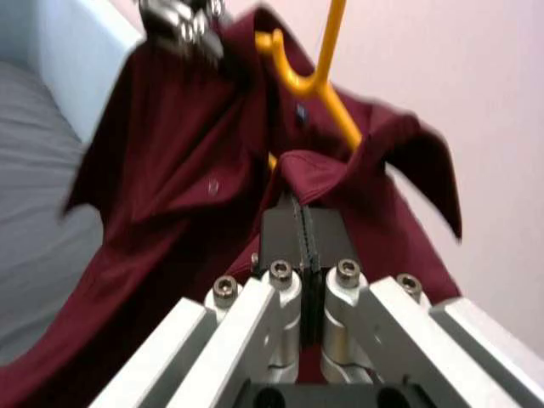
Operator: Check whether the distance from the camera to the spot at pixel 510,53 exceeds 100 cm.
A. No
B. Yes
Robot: A
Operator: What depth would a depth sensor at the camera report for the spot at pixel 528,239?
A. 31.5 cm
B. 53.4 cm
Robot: B
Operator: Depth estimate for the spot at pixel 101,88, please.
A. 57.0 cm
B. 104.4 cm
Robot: B
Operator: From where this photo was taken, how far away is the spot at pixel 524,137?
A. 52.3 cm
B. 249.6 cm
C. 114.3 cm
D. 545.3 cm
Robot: A
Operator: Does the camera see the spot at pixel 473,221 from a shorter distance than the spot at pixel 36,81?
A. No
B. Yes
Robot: B
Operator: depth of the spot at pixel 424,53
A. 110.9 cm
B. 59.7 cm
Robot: B
